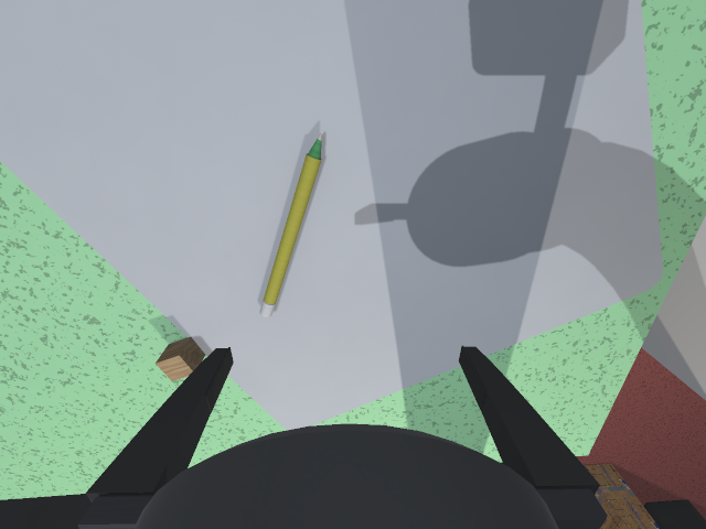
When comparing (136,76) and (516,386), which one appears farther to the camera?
(516,386)

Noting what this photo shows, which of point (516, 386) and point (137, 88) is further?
point (516, 386)

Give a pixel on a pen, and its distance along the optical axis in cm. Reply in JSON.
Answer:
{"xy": [292, 226], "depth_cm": 20.6}

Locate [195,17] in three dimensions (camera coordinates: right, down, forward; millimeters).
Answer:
(-81, -127, 161)

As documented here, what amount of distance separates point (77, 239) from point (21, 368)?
0.15 m

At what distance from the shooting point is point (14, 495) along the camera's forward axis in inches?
13.99

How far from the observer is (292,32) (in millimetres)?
166

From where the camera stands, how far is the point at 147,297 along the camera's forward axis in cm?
23.8

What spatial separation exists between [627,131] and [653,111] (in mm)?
18

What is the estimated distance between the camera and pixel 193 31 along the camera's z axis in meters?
0.16

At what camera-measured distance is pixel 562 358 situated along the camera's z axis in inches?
11.35

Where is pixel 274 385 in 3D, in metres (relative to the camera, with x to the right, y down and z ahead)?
(-0.072, 0.111, 0.287)

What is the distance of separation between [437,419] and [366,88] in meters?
0.31

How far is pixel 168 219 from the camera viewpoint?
211 millimetres

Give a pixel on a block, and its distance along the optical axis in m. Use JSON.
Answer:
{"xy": [180, 358], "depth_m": 0.240}

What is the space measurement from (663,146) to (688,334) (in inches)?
15.96

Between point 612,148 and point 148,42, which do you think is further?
point 612,148

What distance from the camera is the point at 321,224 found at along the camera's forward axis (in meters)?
0.22

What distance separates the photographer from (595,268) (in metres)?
0.24
